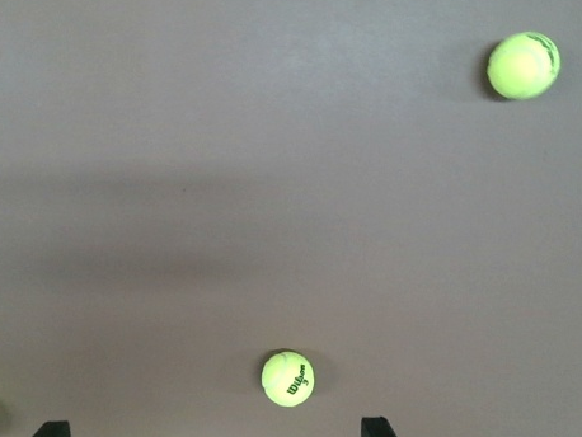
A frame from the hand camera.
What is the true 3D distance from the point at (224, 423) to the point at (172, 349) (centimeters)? They're about 13.6cm apart.
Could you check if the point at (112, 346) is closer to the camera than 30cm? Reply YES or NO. NO
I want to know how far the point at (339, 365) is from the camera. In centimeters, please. Around 66.9cm.
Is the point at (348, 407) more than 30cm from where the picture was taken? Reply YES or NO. YES
